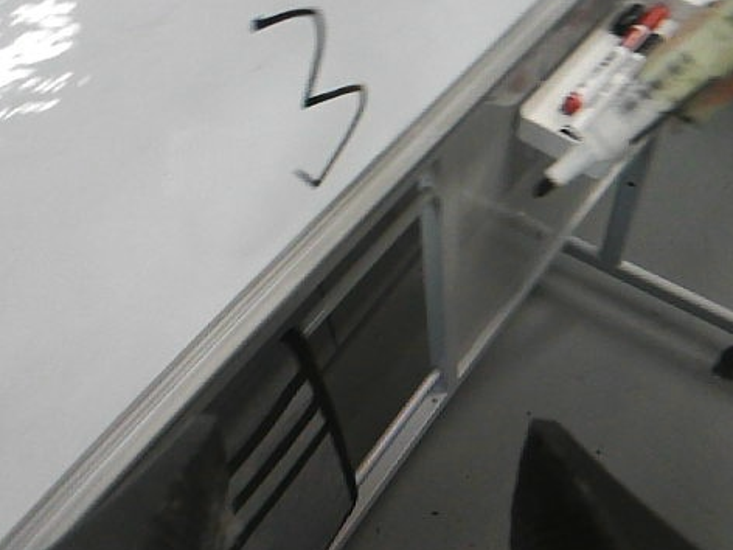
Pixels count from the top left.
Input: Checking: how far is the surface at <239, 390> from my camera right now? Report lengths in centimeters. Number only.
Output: 43.4
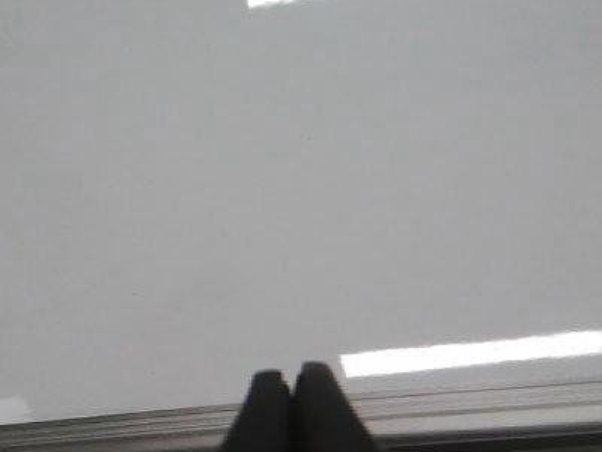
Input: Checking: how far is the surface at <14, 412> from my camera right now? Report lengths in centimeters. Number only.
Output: 32.0
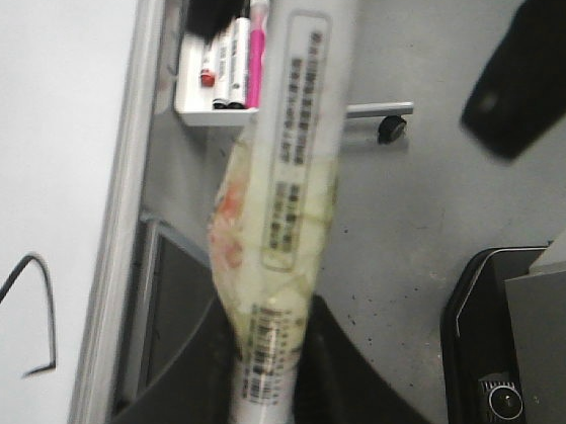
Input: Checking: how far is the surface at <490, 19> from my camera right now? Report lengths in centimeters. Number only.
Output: 121.9
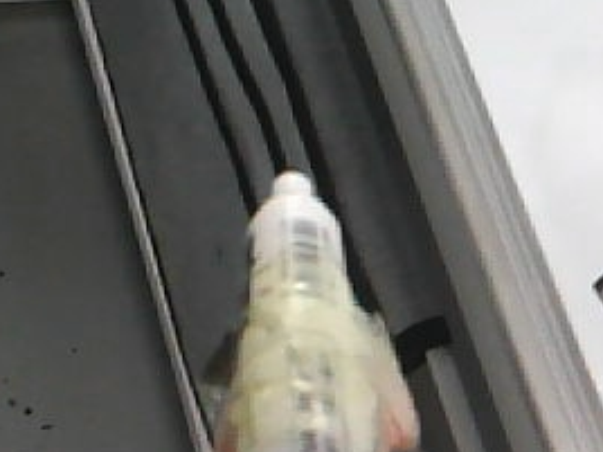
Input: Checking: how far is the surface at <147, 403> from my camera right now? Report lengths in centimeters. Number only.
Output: 112.2
